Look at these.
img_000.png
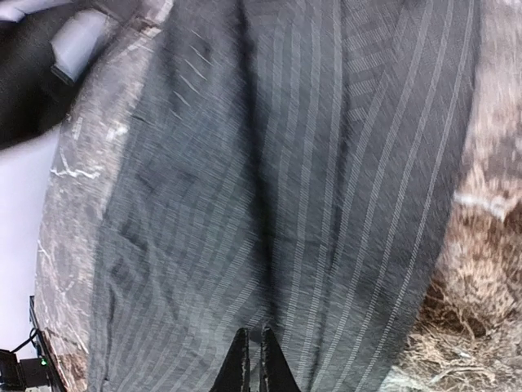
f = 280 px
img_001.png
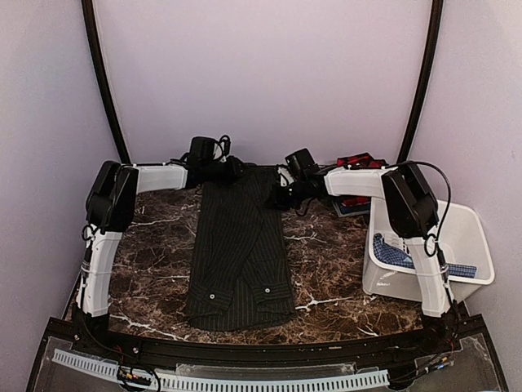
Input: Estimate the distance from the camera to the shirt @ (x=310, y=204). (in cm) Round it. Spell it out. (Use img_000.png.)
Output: fourteen centimetres
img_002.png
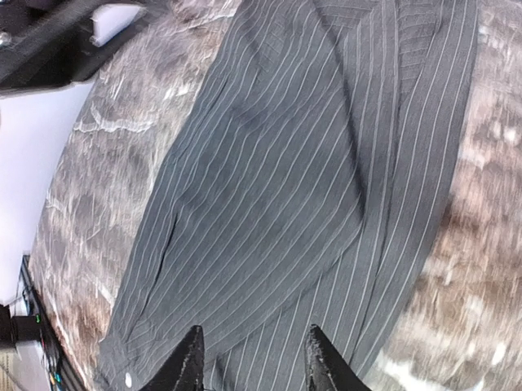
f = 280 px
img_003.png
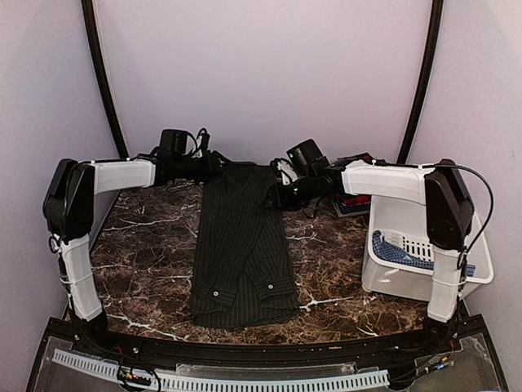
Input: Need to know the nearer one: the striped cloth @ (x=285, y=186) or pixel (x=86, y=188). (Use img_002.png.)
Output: the striped cloth @ (x=285, y=186)
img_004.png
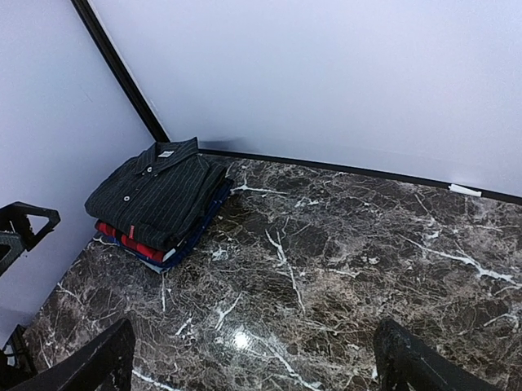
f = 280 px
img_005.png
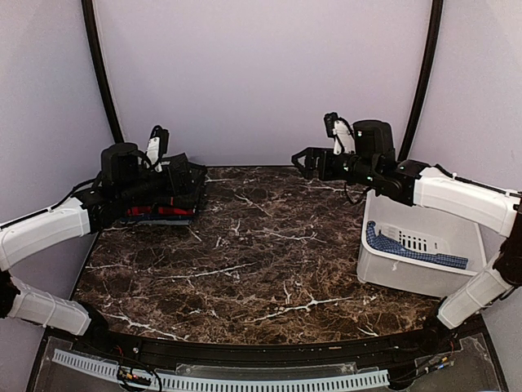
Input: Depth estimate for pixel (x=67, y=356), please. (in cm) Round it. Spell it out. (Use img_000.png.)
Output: thirty-three centimetres
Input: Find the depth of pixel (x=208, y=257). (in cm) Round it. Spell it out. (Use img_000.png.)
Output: seventeen centimetres
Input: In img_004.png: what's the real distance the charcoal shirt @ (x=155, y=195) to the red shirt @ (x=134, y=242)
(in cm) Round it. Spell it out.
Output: ten centimetres
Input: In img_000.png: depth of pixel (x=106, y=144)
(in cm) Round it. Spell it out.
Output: thirty centimetres
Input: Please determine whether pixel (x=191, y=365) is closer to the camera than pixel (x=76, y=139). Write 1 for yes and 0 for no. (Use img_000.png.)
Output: 1
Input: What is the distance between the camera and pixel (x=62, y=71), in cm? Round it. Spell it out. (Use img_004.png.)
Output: fifty-five centimetres
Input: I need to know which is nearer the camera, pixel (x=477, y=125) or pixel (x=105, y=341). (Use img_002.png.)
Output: pixel (x=477, y=125)
